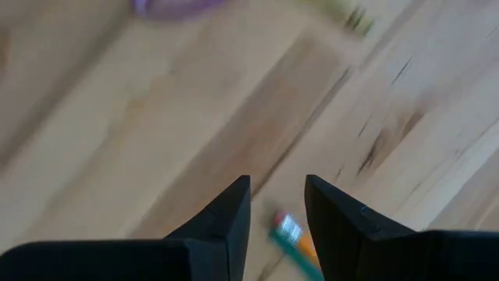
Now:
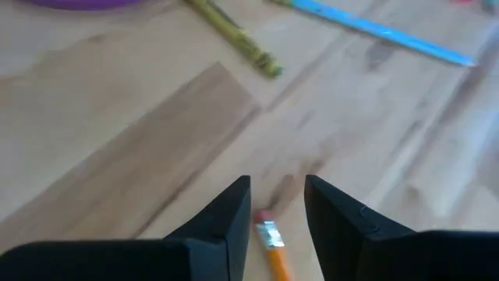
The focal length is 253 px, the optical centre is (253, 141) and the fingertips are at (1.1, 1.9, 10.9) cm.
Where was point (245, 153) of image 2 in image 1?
[341, 115]
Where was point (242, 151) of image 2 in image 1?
[337, 114]
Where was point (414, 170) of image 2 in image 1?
out of view
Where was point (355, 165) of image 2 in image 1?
[462, 112]
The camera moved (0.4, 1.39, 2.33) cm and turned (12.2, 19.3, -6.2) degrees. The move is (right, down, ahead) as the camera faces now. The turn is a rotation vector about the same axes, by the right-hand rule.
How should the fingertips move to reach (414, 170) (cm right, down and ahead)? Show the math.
In image 1: out of view, so can't triangulate
Depth by eye ≈ 17.3 cm
Right of the camera = (x − centre x) × depth ÷ focal length = (414 − 253) × 17.3 ÷ 253 = 11.0 cm
Down from the camera = (y − centre y) × depth ÷ focal length = (170 − 141) × 17.3 ÷ 253 = 2.0 cm
From the fingertips = (right, down, depth) − fingertips = (11.0, 2.0, 17.3) − (1.1, 1.9, 10.9) = (9.9, 0.1, 6.4) cm
Between the fingers? no
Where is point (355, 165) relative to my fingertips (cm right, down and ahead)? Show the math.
In image 1: (462, 112)
Lens distortion: small
Corrected for the turn = (462, 112) rotated by (-12.2, -19.3, 6.2) degrees = (346, 182)
Disparity in y = 182 − 165 = 17 px
Pixels from centre = 182 − 141 = 41 px
Depth = (focal length × move down − pixels from centre × move ahead) ÷ disparity = (253 × 1.39 − 41 × 2.33) ÷ 17 = (351.67 − 95.53) ÷ 17 = 256.14 ÷ 17 = 15.1 cm
Right of the camera = (x − centre x) × depth ÷ focal length = (355 − 253) × 15.1 ÷ 253 = 6.1 cm
Down from the camera = (y − centre y) × depth ÷ focal length = (165 − 141) × 15.1 ÷ 253 = 1.4 cm
From the fingertips = (right, down, depth) − fingertips = (6.1, 1.4, 15.1) − (1.1, 1.9, 10.9) = (5.0, -0.5, 4.2) cm
Between the fingers? no
